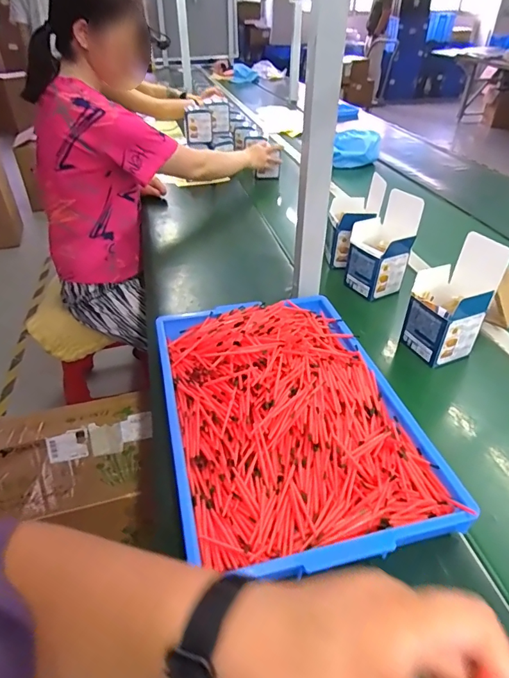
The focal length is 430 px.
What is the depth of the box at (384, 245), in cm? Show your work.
Edge pixels: (397, 189), (364, 297)
Physical size: about 22.0 cm
Size in pixels = sqrt((397 - 364)^2 + (297 - 189)^2) = 113 px
Distance from the camera = focal length * physical size / size in pixels = 430 * 22.0 / 113 = 83.7 cm
